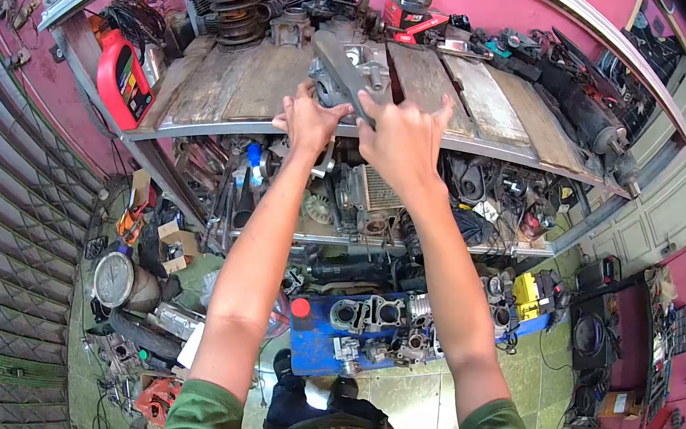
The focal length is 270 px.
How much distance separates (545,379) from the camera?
3.736ft

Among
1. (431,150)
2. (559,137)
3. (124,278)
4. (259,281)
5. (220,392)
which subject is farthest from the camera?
(124,278)

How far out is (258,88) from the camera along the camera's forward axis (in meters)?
0.52

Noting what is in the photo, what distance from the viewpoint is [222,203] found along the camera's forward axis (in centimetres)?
100.6

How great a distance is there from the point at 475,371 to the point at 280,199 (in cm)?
33.5

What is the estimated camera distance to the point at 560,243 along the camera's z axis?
1055 millimetres

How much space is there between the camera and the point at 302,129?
38.9 cm

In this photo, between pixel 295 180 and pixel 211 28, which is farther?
pixel 211 28

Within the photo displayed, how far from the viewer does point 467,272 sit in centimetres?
29.2

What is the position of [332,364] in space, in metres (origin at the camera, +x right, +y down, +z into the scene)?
(-0.027, 0.497, 0.815)

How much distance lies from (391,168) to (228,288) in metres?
0.23

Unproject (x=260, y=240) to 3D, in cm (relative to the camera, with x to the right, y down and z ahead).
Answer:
(-10.4, 3.2, 33.5)

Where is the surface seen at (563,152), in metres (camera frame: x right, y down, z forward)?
(0.591, -0.176, 0.541)

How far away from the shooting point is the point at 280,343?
1.27 metres

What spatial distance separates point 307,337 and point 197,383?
2.264ft

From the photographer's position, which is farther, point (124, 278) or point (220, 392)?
point (124, 278)

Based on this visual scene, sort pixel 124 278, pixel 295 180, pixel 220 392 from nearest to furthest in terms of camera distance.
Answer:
pixel 220 392, pixel 295 180, pixel 124 278

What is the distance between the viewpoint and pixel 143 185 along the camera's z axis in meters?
1.44

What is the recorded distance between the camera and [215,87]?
541 mm

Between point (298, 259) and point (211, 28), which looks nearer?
point (211, 28)

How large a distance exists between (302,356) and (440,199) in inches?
30.07

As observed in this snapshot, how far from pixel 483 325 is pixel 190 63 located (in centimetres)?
85.8

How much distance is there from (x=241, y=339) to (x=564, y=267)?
7.507ft
